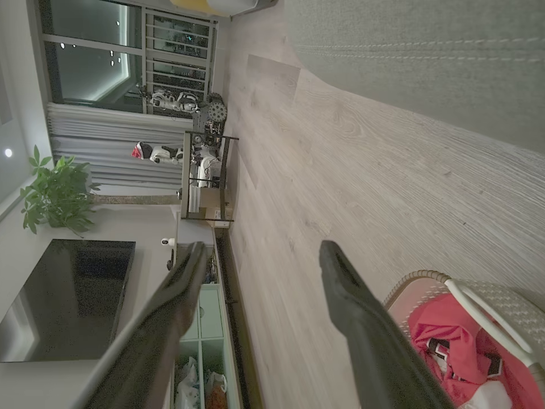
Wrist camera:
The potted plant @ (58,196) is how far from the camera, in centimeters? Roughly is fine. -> Approx. 322 cm
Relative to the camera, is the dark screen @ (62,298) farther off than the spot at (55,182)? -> No
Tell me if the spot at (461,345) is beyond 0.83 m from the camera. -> No
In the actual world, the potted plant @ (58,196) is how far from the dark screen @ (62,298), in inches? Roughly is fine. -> Approx. 63 in
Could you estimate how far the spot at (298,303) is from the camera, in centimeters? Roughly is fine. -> Approx. 115 cm
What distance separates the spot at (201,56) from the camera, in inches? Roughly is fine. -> Approx. 140 in
